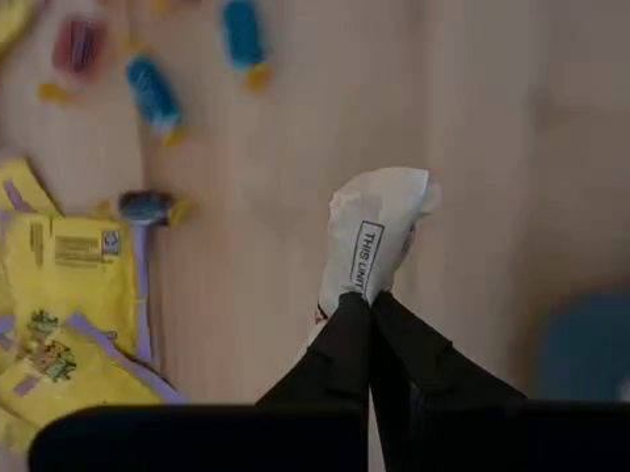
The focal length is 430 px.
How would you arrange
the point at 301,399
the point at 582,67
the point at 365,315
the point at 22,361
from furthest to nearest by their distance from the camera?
the point at 22,361, the point at 582,67, the point at 365,315, the point at 301,399

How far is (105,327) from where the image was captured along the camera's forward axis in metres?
0.22

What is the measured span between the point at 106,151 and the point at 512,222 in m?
0.20

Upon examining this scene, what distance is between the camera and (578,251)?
0.642ft

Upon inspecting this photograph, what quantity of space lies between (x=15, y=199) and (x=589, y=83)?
0.28 m

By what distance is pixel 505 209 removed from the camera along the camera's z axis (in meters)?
0.20

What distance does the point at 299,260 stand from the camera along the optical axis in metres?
0.21

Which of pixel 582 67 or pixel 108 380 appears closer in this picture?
pixel 582 67

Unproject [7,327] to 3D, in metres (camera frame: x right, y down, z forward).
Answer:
(-0.172, 0.051, 0.238)

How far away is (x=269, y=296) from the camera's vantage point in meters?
0.22

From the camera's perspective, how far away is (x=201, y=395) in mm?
238

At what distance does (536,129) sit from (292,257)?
0.13 m

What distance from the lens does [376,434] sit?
229 mm

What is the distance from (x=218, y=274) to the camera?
8.70 inches

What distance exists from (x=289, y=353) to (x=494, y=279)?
0.362 ft

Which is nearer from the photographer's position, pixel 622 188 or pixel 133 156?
pixel 622 188

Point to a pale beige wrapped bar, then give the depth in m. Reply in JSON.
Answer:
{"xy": [373, 236], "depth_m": 0.103}

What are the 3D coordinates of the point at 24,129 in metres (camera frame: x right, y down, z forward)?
(-0.149, -0.055, 0.219)
